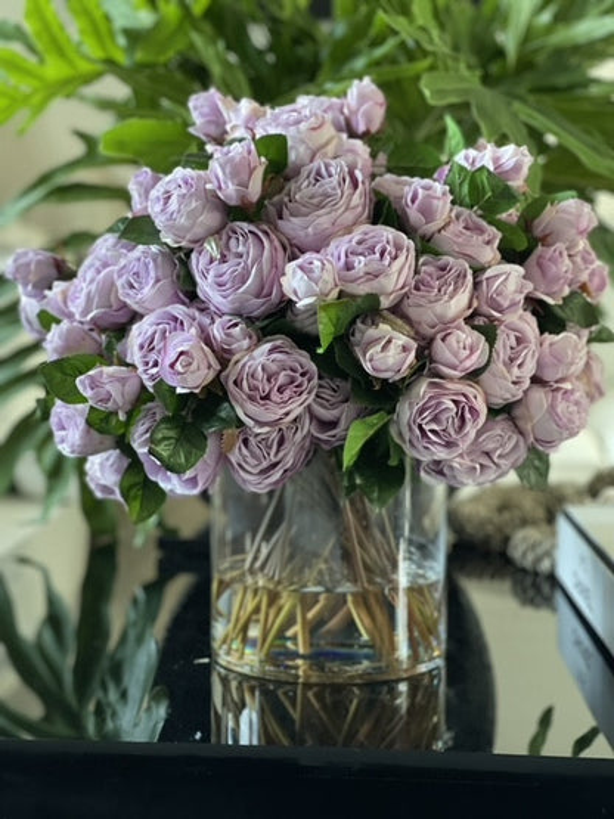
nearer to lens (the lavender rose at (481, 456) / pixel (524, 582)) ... the lavender rose at (481, 456)
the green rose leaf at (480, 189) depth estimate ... 150 centimeters
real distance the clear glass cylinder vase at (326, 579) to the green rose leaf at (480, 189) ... 35 centimeters
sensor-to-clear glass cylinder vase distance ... 163 centimeters
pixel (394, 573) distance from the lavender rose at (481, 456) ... 18 centimeters
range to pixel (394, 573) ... 164 centimeters
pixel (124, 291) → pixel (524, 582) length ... 67 centimeters
